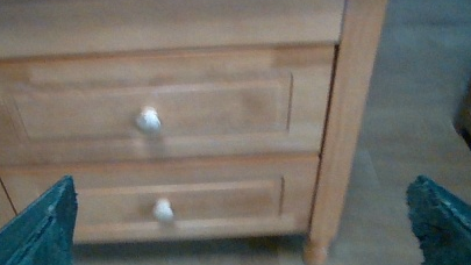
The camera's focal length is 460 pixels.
Query: Please say distance from gripper finger tip until the round pale knob located at (149, 121). Use inches. A rough figure will do. Just the number.
Result: 15
